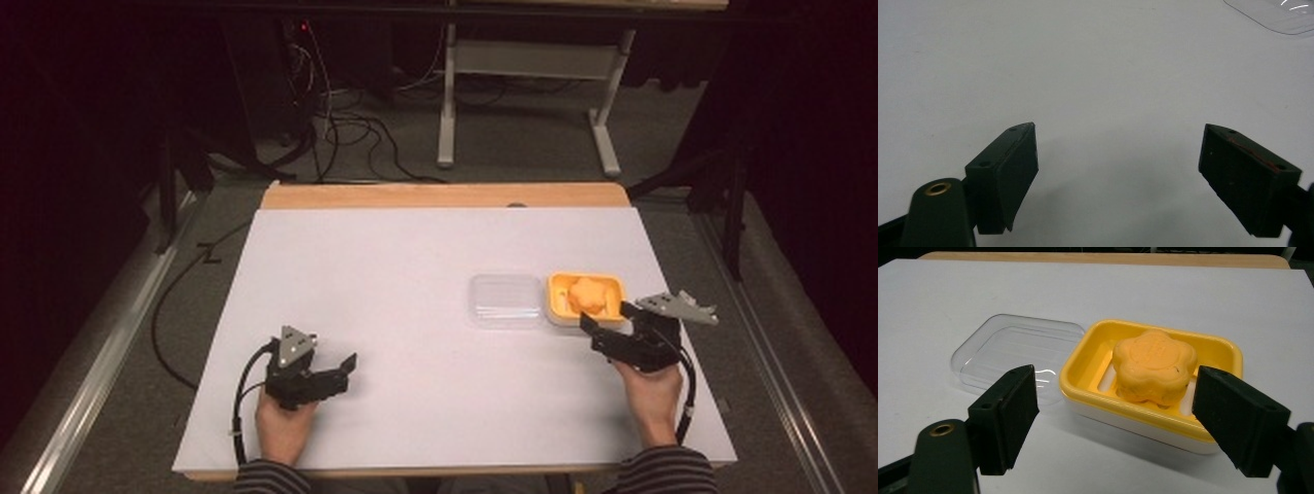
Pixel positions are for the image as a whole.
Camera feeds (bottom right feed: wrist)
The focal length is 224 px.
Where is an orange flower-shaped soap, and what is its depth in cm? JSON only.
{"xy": [1152, 366], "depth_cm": 15.6}
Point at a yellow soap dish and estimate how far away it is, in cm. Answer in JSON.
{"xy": [1217, 353], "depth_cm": 18.2}
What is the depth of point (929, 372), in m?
0.249
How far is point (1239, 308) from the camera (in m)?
0.257
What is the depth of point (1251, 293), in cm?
27.2
